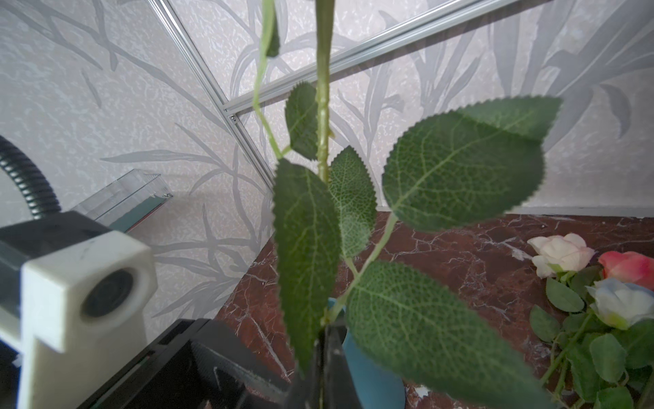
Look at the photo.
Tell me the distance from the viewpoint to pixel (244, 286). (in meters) Judging by eye, pixel (244, 286) is 0.693 m from the camera.
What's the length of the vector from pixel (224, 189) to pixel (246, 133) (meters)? Between pixel (224, 189) and pixel (246, 133), the distance is 0.192 m.
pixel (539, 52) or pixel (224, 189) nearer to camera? From the camera's viewpoint, the closer of pixel (539, 52) and pixel (224, 189) is pixel (539, 52).
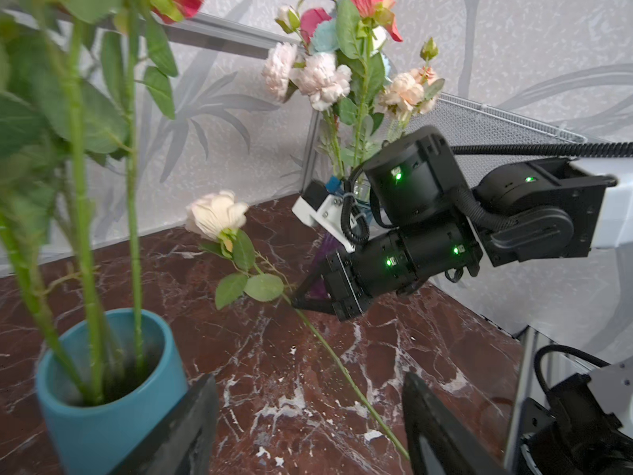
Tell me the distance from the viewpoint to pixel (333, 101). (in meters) Judging by eye, pixel (333, 101) is 0.372 m from the camera.
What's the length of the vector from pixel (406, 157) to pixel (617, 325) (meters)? Between pixel (406, 157) and pixel (617, 325), the distance is 0.654 m.
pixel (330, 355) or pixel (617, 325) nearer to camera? From the camera's viewpoint, the closer of pixel (330, 355) and pixel (617, 325) is pixel (330, 355).
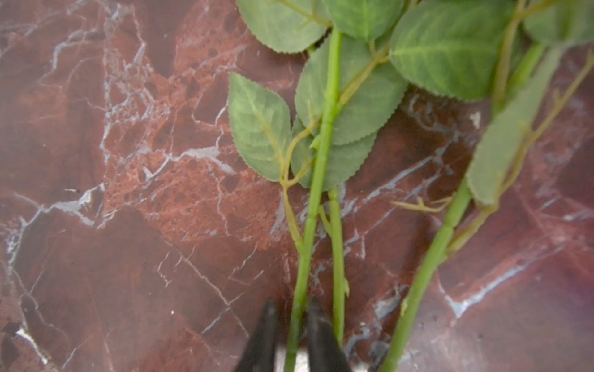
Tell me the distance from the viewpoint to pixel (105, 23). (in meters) Judging by eye, pixel (105, 23) is 0.122 m from the camera.
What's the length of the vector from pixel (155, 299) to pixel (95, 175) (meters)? Between pixel (155, 299) and pixel (95, 175), the distance is 0.074 m.
